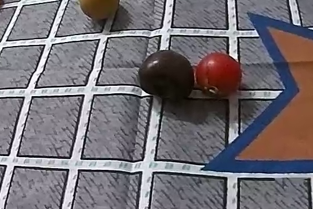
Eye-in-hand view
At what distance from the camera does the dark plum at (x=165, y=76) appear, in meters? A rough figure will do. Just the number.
0.17
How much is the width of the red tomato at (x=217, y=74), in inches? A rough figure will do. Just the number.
1
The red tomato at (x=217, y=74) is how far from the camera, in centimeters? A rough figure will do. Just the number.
17
